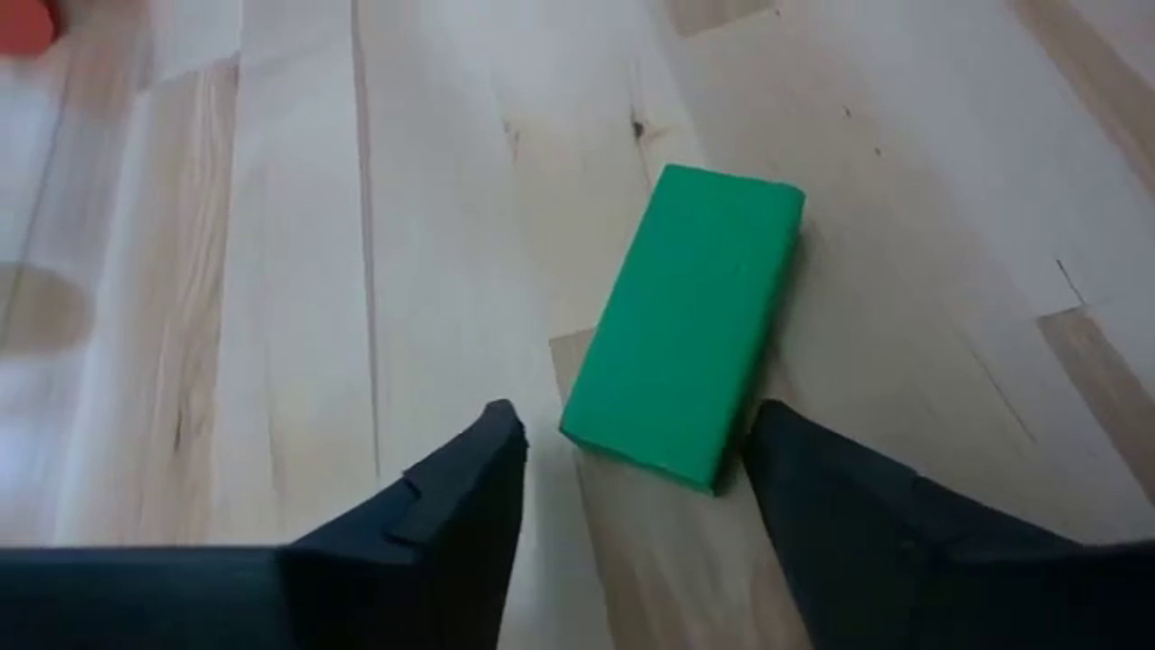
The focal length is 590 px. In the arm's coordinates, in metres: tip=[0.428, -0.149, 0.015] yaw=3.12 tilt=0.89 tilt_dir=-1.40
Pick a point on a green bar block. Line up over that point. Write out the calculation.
Green bar block: pixel (686, 325)
Where the gripper would land: (637, 432)
Gap right in the picture ≈ 0.012 m
Gap up in the picture ≈ 0.014 m
Picture right, in the arm's axes = (cos(yaw), sin(yaw)) = (cos(3.12), sin(3.12)) = (-1.000, 0.022)
Picture up, in the arm's axes = (-sin(yaw), cos(yaw)) = (-0.022, -1.000)
Move = gap right * picture right + gap up * picture up = 0.012 * (-1.000, 0.022) + 0.014 * (-0.022, -1.000) = (-0.012, -0.014) m
Target = tip + move = (0.428, -0.149) + (-0.012, -0.014) = (0.416, -0.163) m
Length of the move = sqrt((-0.012)^2 + (-0.014)^2) = 0.018 m
Lined up already (within 0.02 m)? 0.018 < 0.02, so yes
